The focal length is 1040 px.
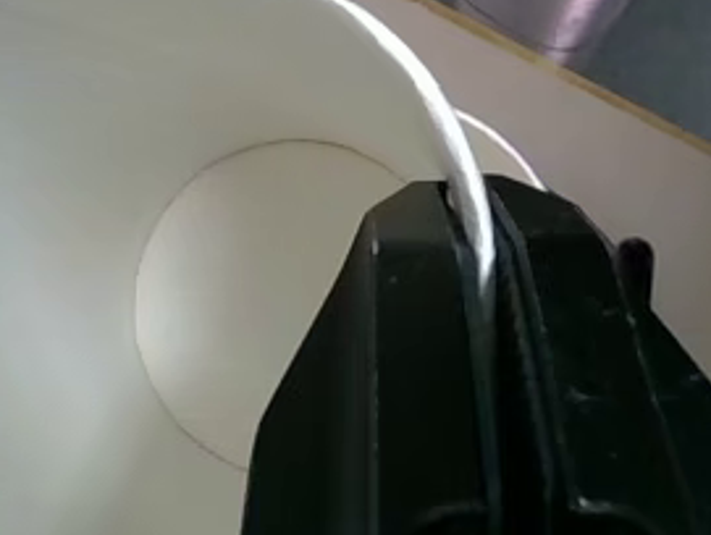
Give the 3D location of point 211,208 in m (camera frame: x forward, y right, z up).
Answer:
(0.154, -0.021, 0.009)

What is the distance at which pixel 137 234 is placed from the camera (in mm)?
152

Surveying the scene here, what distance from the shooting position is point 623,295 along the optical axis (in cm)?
7.2

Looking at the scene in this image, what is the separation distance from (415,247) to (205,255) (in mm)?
82

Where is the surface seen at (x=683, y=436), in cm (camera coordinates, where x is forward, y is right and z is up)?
(6.6, 2.0, -1.0)

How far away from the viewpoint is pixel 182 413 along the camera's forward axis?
0.515 feet

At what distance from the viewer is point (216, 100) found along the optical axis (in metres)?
0.133

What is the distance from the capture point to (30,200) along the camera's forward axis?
0.421 ft

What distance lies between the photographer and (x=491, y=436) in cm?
6.6

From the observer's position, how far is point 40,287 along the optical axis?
0.138m

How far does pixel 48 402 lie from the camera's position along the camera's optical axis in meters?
0.138

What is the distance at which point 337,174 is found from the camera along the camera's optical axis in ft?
0.484

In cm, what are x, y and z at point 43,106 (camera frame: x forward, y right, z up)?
(11.5, -3.5, 1.8)
